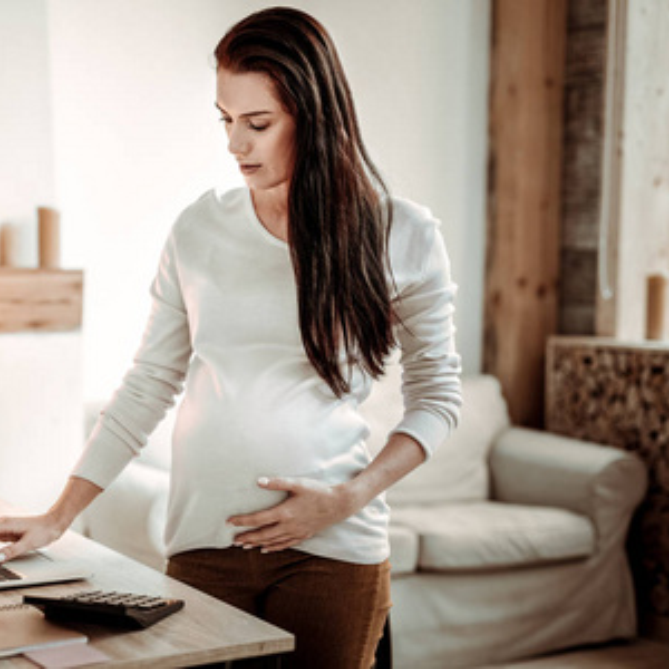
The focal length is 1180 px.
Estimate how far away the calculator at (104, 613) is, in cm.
134.5
